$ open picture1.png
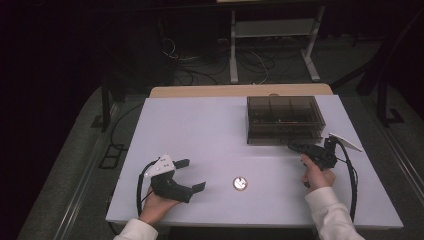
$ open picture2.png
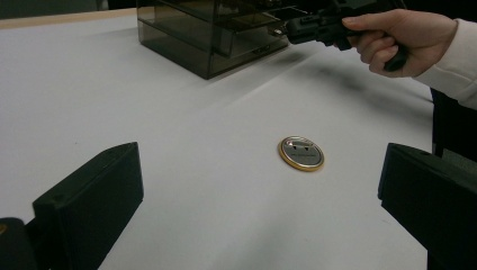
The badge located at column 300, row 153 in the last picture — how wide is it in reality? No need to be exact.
Approx. 4 cm
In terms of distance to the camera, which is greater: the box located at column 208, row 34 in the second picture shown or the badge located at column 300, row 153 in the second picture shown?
The box
